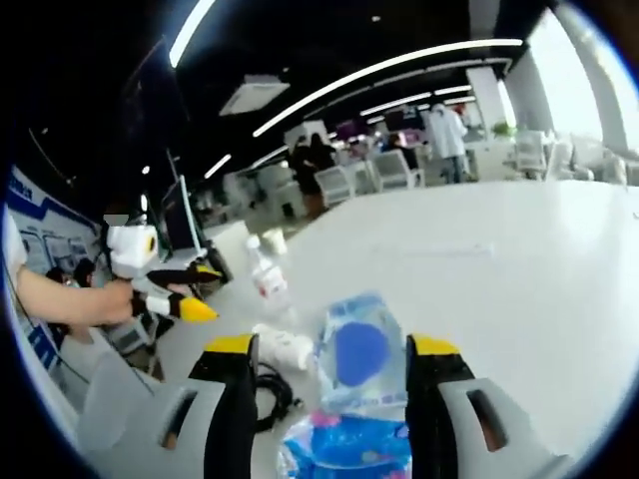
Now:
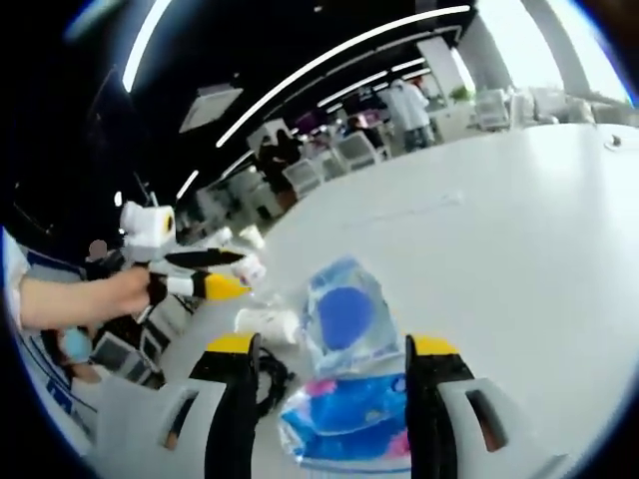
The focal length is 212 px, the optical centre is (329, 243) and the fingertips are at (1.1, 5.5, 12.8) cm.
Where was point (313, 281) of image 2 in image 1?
[333, 309]
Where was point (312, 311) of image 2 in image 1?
[327, 340]
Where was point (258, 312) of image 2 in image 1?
[274, 332]
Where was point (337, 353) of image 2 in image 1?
[348, 390]
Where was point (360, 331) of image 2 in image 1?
[374, 372]
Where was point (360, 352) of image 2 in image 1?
[370, 394]
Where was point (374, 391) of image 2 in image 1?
[376, 433]
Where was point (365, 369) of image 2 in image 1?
[372, 413]
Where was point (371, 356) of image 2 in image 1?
[380, 401]
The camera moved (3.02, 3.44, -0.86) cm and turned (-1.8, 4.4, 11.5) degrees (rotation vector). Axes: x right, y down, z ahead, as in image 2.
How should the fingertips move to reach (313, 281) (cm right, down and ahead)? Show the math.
Match in image 1: (333, 309)
Lens distortion: too large to triangulate
Depth by eye ≈ 37.2 cm
Right of the camera ≈ -2.9 cm
Down from the camera ≈ 6.8 cm
Offset = (right, down, depth) − fingertips = (-2.9, 6.8, 37.2) − (1.1, 5.5, 12.8) = (-4.0, 1.3, 24.4) cm
Would closing now pinch that exact spot? no
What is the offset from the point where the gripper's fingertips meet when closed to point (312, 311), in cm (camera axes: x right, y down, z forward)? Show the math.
Match in image 1: (327, 340)
Lens distortion: too large to triangulate
Depth by eye ≈ 32.1 cm
Right of the camera ≈ -2.8 cm
Down from the camera ≈ 10.8 cm
Offset = (right, down, depth) − fingertips = (-2.8, 10.8, 32.1) − (1.1, 5.5, 12.8) = (-3.9, 5.3, 19.3) cm
Would closing now pinch that exact spot? no
